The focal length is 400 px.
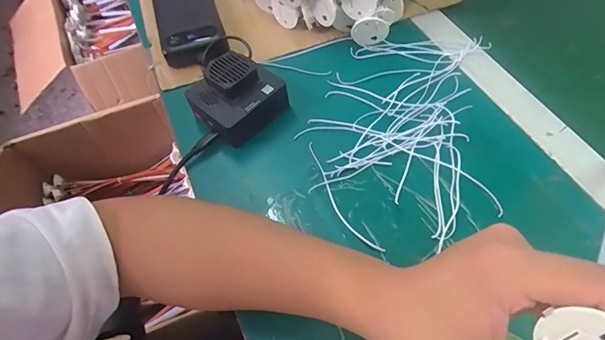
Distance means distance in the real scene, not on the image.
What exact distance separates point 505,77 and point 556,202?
0.483 ft

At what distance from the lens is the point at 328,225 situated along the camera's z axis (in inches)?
13.08

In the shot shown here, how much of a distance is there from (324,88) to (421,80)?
101mm

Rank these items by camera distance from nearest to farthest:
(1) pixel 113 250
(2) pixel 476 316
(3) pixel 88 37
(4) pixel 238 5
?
1. (2) pixel 476 316
2. (1) pixel 113 250
3. (4) pixel 238 5
4. (3) pixel 88 37

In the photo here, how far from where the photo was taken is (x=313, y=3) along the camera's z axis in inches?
17.67

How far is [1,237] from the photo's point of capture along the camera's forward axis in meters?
0.24

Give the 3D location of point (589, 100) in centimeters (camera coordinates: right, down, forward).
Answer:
(28.7, -6.9, 39.4)

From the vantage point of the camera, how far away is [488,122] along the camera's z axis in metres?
0.38

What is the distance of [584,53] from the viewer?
43.8 cm

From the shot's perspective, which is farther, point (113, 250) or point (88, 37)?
point (88, 37)

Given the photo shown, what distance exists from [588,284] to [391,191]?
19.8 cm

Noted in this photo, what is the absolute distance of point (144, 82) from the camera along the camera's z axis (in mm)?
1287

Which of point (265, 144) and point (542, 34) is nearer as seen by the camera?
point (265, 144)

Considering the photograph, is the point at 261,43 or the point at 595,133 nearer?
the point at 595,133

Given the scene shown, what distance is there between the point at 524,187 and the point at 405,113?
0.12 metres

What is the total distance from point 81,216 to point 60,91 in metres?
1.80

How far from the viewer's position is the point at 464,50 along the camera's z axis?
434mm

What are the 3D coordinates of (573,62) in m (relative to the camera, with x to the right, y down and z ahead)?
(0.294, -0.116, 0.428)

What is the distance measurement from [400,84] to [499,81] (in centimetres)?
9.9

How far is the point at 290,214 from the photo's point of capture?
1.122 feet

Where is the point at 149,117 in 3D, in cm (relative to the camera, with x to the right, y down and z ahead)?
(-41.4, -14.4, 109.2)

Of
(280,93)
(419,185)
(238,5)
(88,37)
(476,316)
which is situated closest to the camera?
(476,316)

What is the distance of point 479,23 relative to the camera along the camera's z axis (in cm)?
46.9
